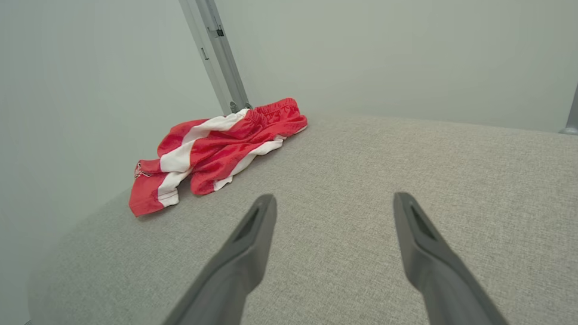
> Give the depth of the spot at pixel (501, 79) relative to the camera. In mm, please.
572
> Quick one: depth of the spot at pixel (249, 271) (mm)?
83
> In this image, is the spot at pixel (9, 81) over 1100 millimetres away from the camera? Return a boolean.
false
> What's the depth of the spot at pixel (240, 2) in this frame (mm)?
923
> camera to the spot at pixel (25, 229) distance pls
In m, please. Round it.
0.68
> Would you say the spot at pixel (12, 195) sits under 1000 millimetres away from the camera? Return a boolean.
true
